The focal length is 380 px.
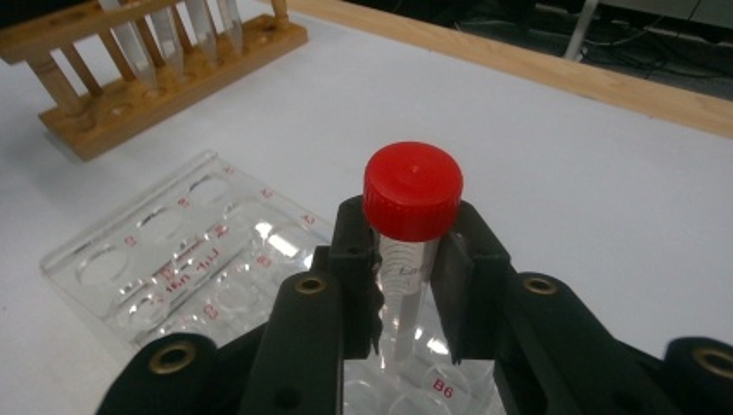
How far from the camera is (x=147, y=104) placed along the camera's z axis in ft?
0.997

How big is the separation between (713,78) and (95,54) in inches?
76.71

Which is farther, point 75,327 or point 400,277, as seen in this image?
point 75,327

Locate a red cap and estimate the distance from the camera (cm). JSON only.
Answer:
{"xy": [412, 192], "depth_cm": 6.2}

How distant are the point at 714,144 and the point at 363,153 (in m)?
0.256

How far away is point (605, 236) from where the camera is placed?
22.2 cm

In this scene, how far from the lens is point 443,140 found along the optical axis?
0.935 feet

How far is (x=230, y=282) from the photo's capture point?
0.130 metres

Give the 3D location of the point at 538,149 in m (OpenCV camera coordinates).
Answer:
(0.126, -0.042, 0.275)

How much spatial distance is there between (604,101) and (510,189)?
7.15 inches

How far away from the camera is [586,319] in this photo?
6.2 cm

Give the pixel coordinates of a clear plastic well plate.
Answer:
(163, 260)

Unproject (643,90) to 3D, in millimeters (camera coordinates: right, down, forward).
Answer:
(266, -111, 357)

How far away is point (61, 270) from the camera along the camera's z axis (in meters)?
0.135

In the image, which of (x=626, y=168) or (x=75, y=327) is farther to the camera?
(x=626, y=168)

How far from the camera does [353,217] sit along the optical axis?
8.4 centimetres

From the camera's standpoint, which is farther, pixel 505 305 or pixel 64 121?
pixel 64 121

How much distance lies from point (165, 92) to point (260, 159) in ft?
0.383

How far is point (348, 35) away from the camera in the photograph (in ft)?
1.331
